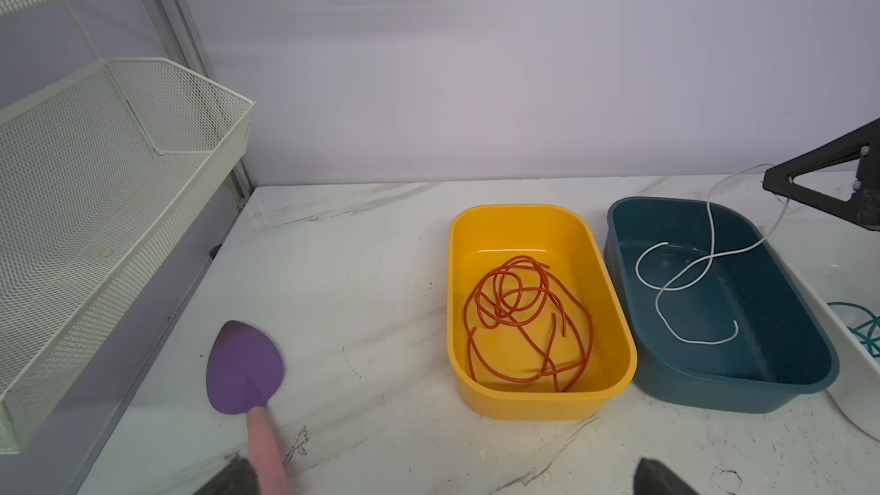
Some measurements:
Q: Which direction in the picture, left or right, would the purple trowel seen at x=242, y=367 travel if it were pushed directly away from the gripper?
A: left
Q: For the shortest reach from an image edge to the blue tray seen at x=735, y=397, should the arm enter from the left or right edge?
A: right
